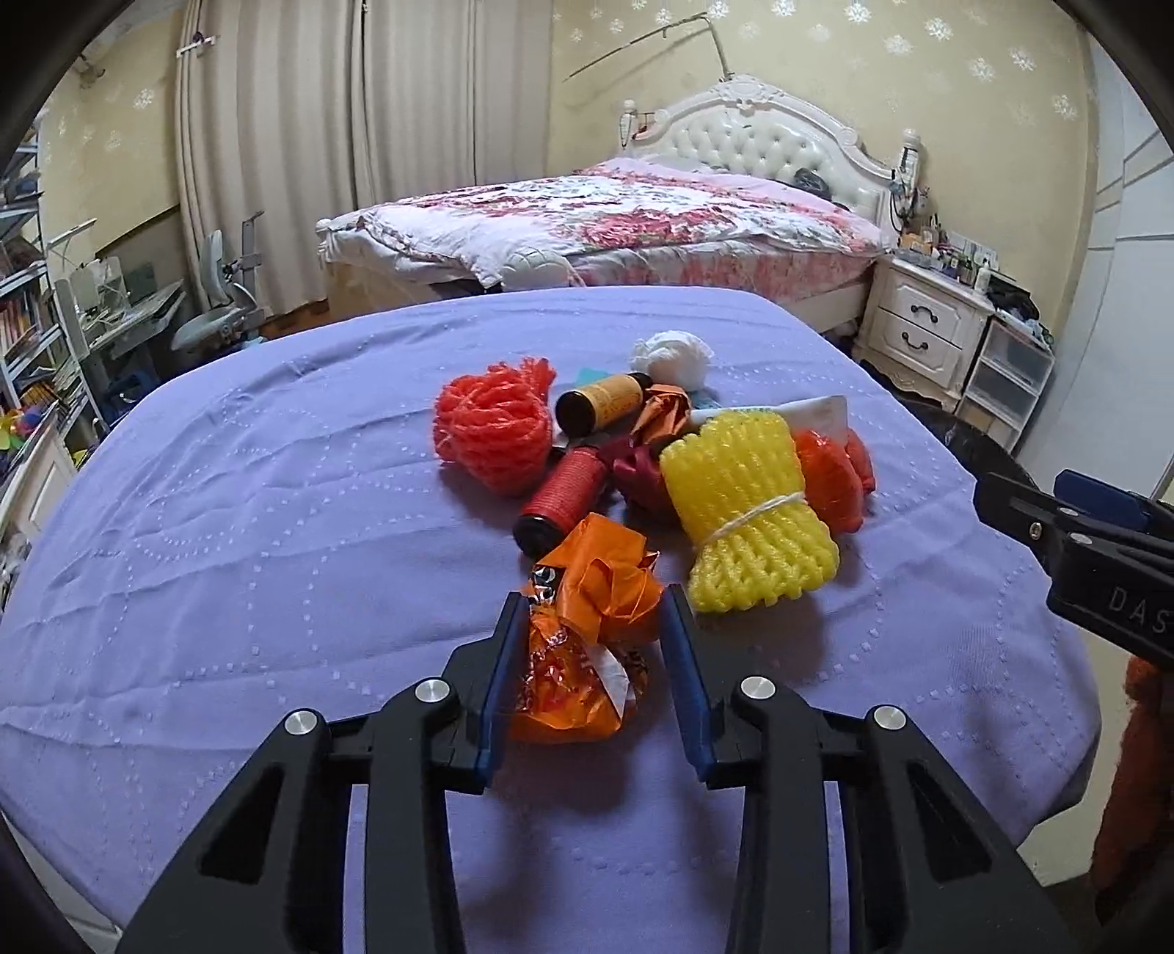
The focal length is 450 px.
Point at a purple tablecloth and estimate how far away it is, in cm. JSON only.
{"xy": [257, 514], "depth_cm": 18.8}
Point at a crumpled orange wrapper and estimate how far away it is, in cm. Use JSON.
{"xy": [588, 646], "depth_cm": 10.4}
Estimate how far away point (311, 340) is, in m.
0.35
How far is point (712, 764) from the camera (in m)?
0.06
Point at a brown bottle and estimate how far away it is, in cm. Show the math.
Position in the image: (602, 401)
Opposite edges: (595, 381), (615, 424)
Apparent span = √((615 − 595)² + (424 − 381)²) = 47 px
True span ≈ 2.4 cm
Depth = focal length × true span / apparent span = 450 × 2.4 / 47 = 23.0 cm
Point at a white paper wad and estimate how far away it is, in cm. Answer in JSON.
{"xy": [672, 357], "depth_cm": 25.0}
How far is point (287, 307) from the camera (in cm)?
209.9
